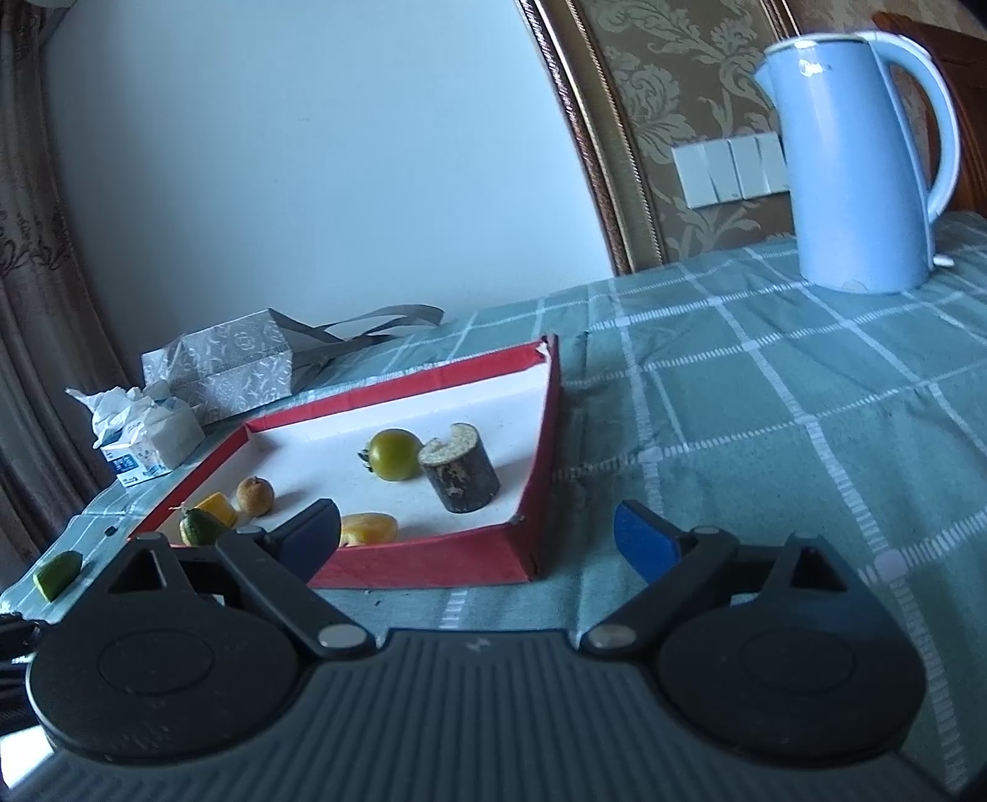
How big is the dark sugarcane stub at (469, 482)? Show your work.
True size ≈ 4.0 cm
Edges: (444, 441), (483, 506)
Size in pixels = sqrt((483 - 444)^2 + (506 - 441)^2) = 76 px
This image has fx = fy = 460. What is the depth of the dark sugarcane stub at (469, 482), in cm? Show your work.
Depth = focal length * true size / size in pixels = 460 * 4.0 / 76 = 24.2 cm
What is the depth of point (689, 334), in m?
0.338
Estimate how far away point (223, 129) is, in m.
0.712
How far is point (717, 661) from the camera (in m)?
0.046
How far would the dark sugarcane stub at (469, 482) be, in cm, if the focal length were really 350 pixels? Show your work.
Depth = focal length * true size / size in pixels = 350 * 4.0 / 76 = 18.4 cm
